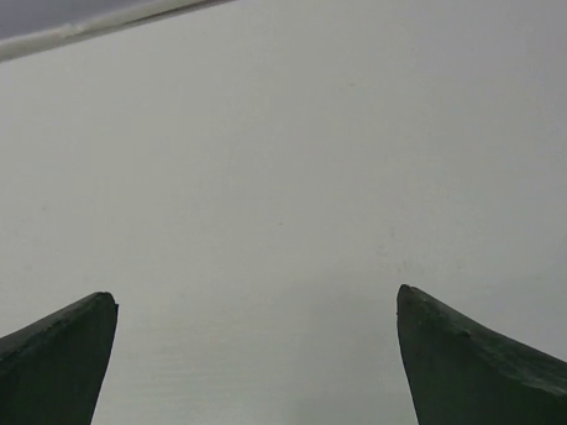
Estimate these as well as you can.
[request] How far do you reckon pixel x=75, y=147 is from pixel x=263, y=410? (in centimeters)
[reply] about 26.0 cm
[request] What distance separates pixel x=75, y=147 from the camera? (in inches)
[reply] about 15.2 in
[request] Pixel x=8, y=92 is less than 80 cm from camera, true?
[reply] yes
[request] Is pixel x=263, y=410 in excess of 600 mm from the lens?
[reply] no
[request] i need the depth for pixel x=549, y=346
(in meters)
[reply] about 0.232 m
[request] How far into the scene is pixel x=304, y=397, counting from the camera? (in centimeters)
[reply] about 24.4 cm
